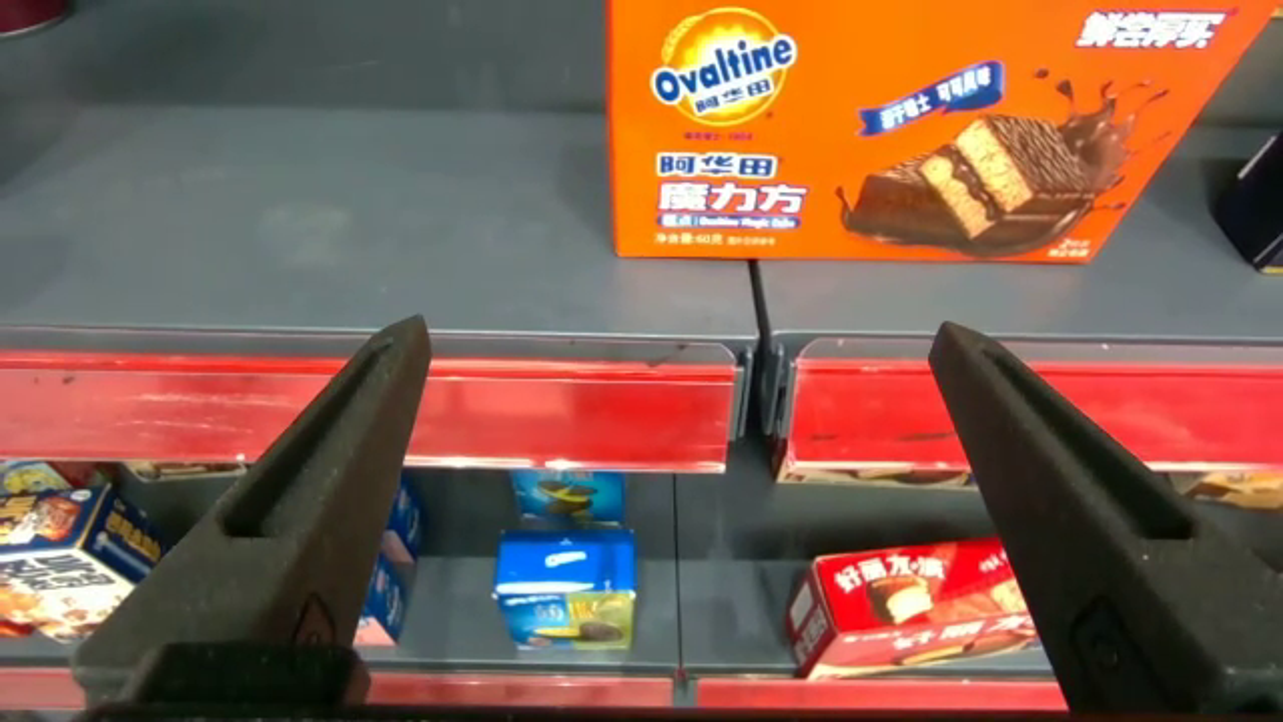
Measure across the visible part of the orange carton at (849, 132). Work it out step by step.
Physical span ≈ 17.5 cm
Edges: (610, 132), (1185, 132)
Span in the image = 1185 - 610 = 575 px
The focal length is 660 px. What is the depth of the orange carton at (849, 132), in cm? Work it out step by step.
Distance from the camera = focal length * physical span / span in the image = 660 * 17.5 / 575 = 20.1 cm
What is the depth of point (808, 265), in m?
0.239
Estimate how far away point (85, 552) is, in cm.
43.9
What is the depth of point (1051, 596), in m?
0.088
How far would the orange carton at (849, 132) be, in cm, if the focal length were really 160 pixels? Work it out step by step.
Distance from the camera = focal length * physical span / span in the image = 160 * 17.5 / 575 = 4.9 cm
